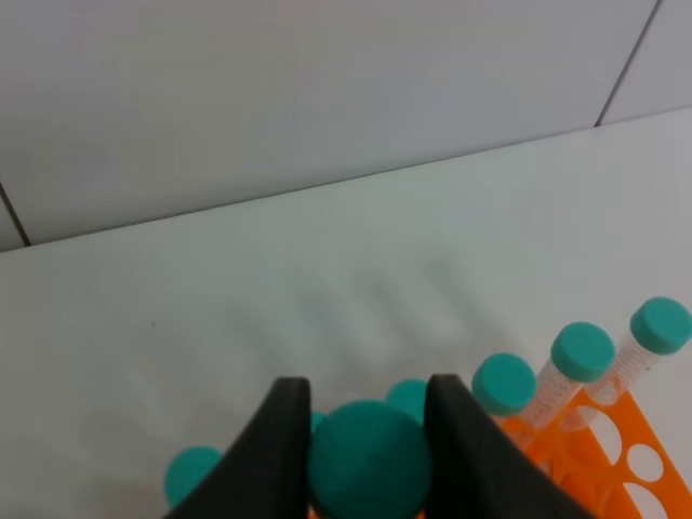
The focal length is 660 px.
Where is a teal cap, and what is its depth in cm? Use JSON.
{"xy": [662, 324], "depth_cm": 25.4}
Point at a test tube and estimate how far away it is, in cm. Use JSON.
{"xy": [582, 351], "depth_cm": 24.4}
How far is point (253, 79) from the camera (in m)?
0.35
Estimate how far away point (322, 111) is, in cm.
38.9
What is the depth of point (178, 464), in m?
0.20
